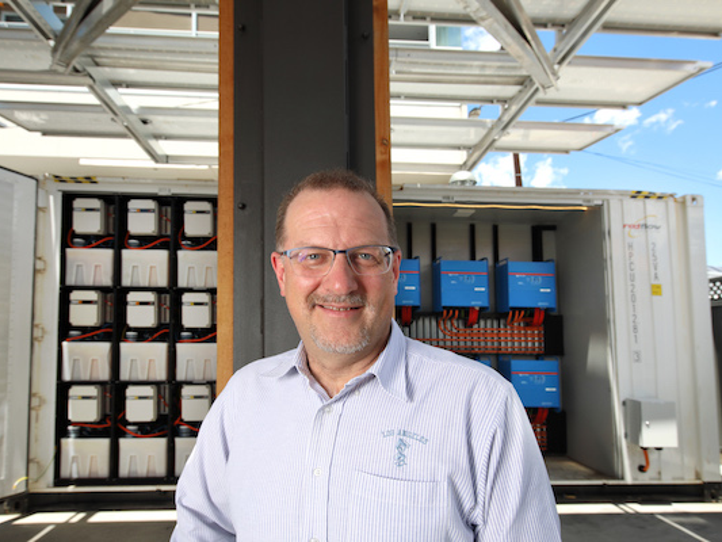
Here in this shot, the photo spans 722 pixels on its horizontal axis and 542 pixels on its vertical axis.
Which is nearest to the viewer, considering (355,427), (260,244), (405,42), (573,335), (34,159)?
(355,427)

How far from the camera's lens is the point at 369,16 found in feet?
5.47

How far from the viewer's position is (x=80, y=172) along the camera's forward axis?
7774 mm

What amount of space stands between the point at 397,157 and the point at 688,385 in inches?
169

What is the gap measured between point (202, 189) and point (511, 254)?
11.8 ft

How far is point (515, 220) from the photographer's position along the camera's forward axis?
5627 millimetres

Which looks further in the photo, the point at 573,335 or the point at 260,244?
the point at 573,335

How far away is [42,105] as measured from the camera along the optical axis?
3748mm

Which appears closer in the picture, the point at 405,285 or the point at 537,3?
the point at 537,3

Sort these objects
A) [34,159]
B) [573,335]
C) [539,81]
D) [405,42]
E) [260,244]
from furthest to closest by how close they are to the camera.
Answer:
1. [34,159]
2. [573,335]
3. [405,42]
4. [539,81]
5. [260,244]

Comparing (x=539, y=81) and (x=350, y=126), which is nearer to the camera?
(x=350, y=126)

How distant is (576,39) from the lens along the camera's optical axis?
2.94 m

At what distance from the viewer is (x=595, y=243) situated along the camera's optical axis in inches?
196

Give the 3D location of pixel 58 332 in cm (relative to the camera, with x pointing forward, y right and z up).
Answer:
(457, -281, -57)

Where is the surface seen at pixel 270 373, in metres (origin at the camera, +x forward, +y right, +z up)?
(1.23, -0.23, -0.25)

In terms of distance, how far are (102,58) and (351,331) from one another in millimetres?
2910

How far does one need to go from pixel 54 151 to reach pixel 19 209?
3911 mm

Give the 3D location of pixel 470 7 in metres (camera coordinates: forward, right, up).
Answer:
(2.18, 0.48, 1.16)

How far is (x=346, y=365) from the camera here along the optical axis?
116 cm

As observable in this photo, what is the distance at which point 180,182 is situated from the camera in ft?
15.1

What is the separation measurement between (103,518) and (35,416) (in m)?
1.07

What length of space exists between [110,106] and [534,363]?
455 cm

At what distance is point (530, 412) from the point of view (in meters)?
5.59
